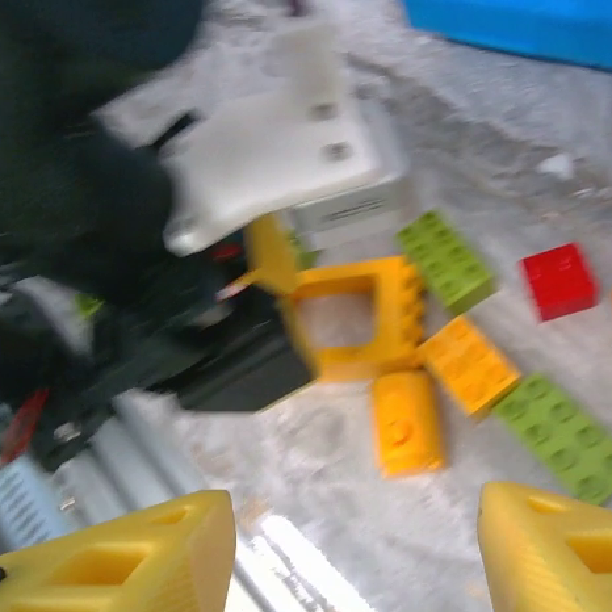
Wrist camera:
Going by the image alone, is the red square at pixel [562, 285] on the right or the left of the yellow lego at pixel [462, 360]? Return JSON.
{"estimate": "right"}
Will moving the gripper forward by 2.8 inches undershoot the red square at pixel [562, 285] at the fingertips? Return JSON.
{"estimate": true}
